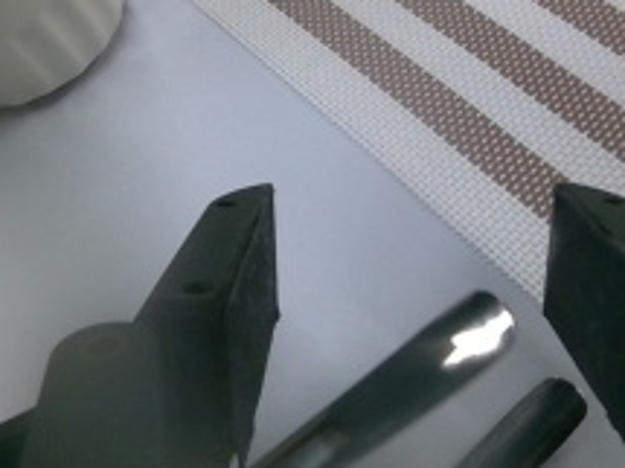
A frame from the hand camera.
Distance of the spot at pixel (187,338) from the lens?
7.1 centimetres.

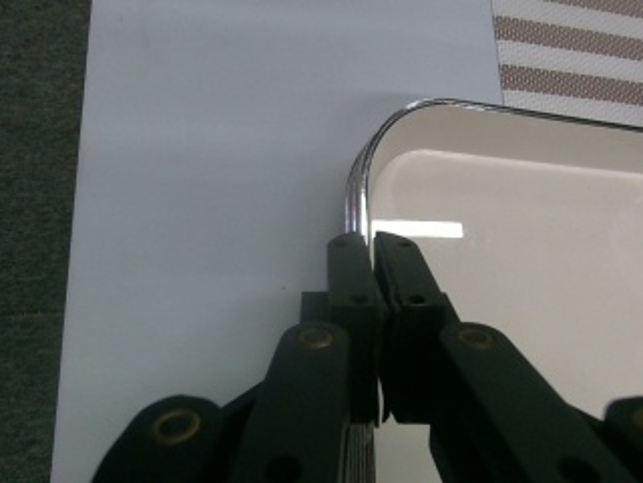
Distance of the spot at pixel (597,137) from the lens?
14.7 centimetres.

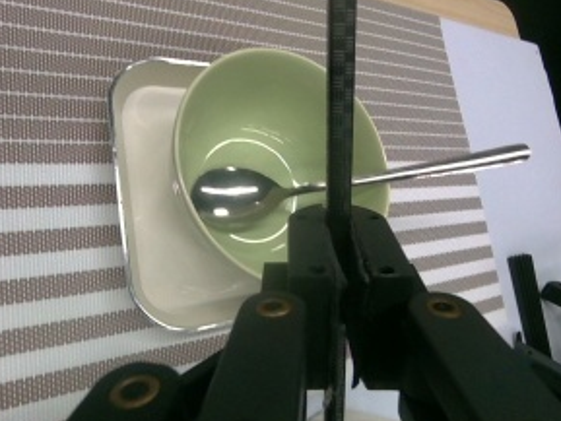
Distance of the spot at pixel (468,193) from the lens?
37.5 centimetres.

